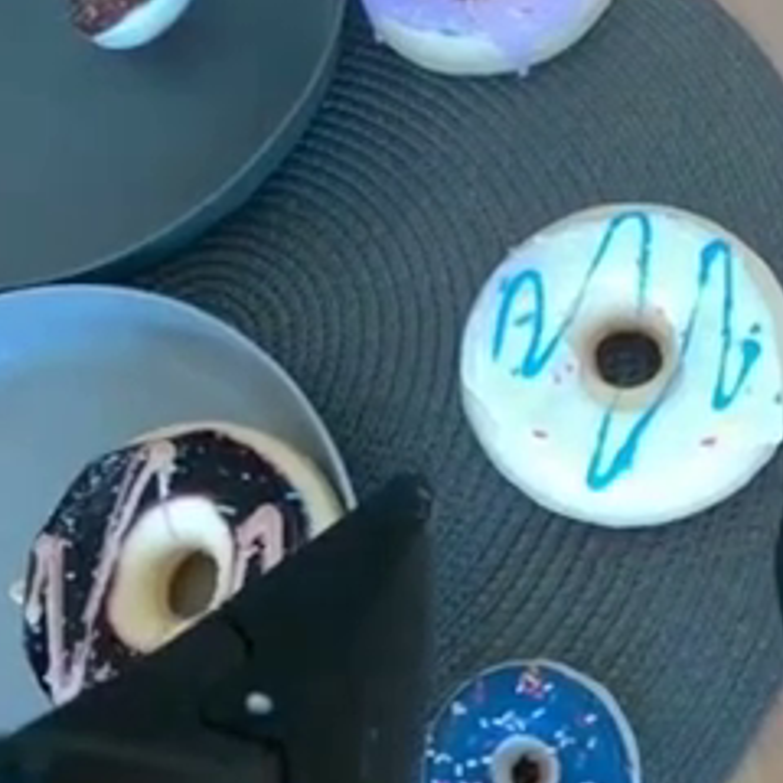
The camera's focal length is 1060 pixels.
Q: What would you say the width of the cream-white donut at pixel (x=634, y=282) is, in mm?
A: 80 mm
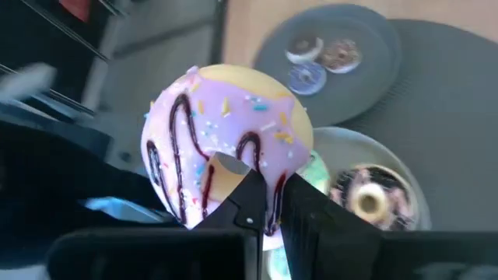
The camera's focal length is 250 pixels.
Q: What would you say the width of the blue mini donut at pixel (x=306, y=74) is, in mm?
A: 53 mm
